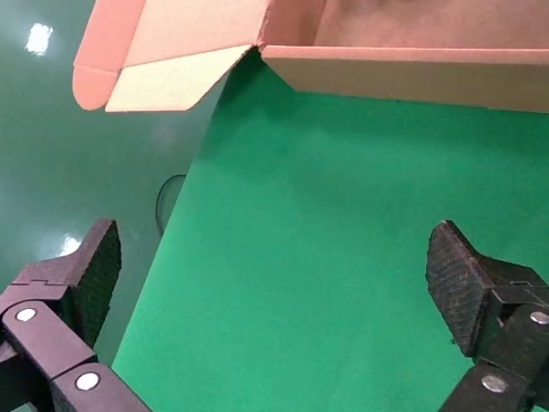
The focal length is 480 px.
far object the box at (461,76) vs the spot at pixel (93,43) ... the spot at pixel (93,43)
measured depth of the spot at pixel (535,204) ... 24.7 centimetres
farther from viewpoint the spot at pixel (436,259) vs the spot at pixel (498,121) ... the spot at pixel (498,121)
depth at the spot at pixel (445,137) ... 27.2 centimetres
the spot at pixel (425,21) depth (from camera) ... 28.9 centimetres
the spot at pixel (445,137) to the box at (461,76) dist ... 3.9 centimetres
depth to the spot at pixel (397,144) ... 28.2 centimetres
